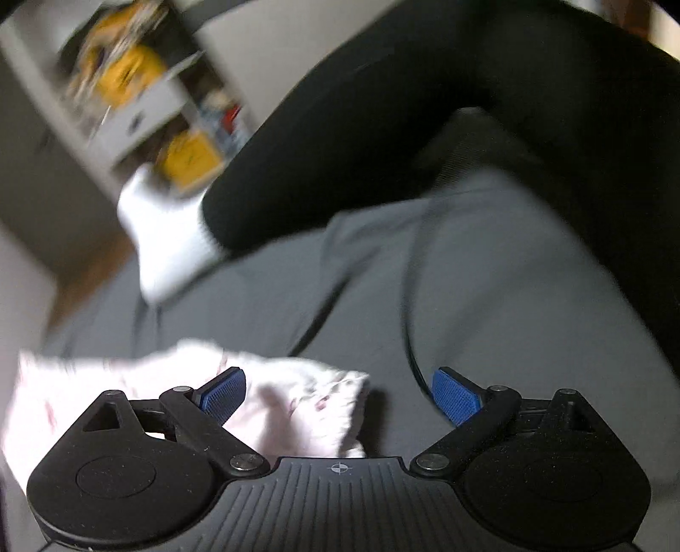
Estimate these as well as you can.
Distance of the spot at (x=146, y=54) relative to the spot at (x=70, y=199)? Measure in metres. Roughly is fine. 1.11 metres
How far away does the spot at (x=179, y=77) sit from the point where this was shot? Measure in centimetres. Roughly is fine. 124 centimetres
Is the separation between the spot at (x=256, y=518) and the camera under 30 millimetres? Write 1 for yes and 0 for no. 0
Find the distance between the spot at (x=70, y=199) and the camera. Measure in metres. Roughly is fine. 1.50 metres
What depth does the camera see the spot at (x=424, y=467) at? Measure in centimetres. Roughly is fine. 6 centimetres
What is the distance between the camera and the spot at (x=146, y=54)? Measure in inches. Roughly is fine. 40 inches
